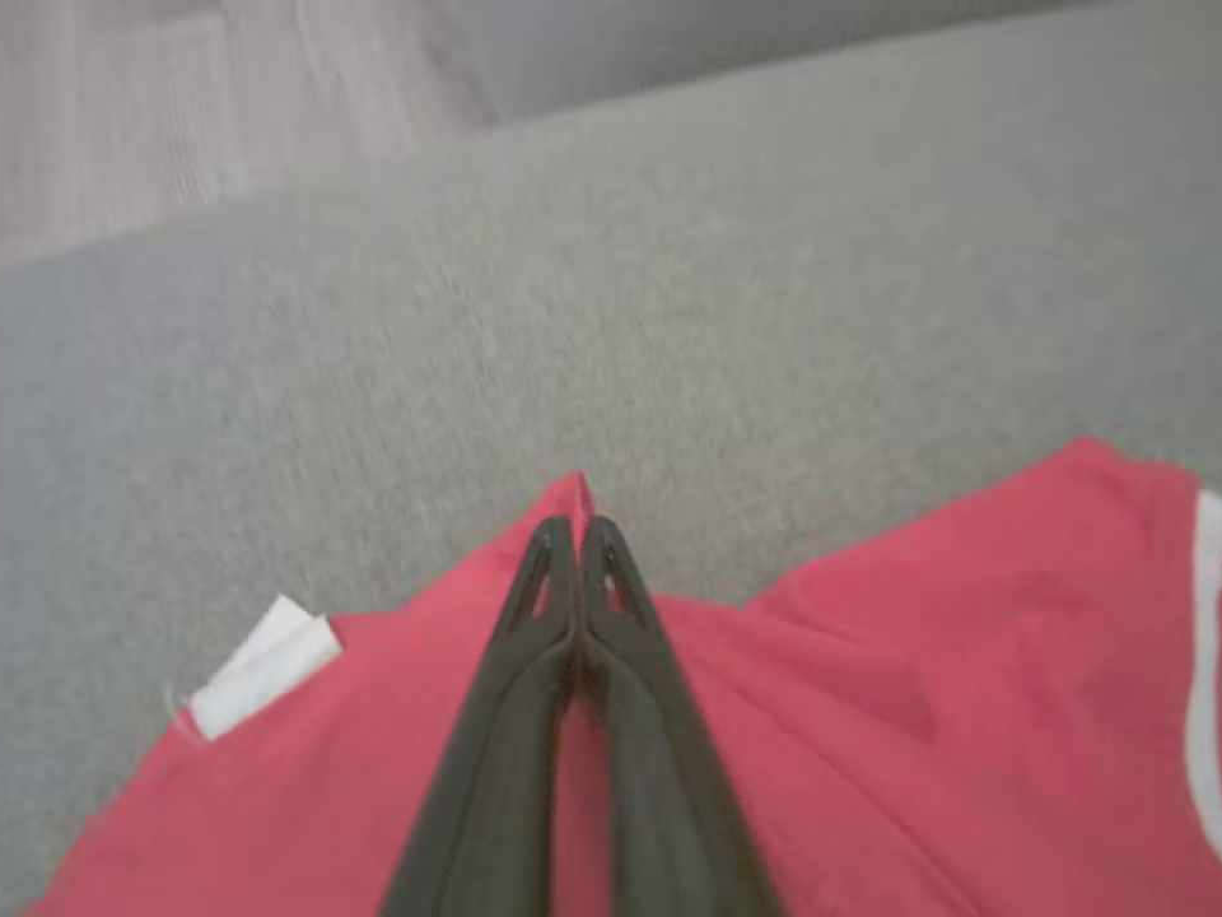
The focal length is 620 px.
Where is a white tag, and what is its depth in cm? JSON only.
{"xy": [264, 665], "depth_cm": 15.0}
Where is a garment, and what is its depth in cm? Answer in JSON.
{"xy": [905, 715], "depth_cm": 13.6}
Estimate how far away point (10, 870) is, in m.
0.139
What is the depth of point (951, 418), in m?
0.174
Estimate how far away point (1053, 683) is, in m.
0.141
